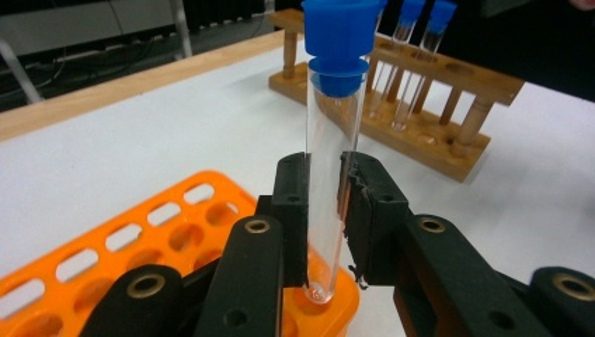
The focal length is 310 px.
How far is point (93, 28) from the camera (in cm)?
140.4
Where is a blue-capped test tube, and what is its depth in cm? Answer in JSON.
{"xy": [403, 114], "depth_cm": 29.7}
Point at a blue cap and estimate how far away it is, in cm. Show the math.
Position in the image: (340, 20)
Opposite edges: (306, 48), (372, 48)
Span in the image = 372 − 306 = 66 px
Real span ≈ 1.2 cm
Distance from the camera = focal length × real span / span in the image = 310 × 1.2 / 66 = 5.6 cm
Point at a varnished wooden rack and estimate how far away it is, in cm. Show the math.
Position in the image: (445, 143)
Opposite edges: (418, 158), (450, 58)
Span in the image = √((450 − 418)² + (158 − 58)²) = 105 px
Real span ≈ 8.9 cm
Distance from the camera = focal length × real span / span in the image = 310 × 8.9 / 105 = 26.3 cm
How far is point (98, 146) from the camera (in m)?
0.280
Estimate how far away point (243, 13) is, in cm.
238.4
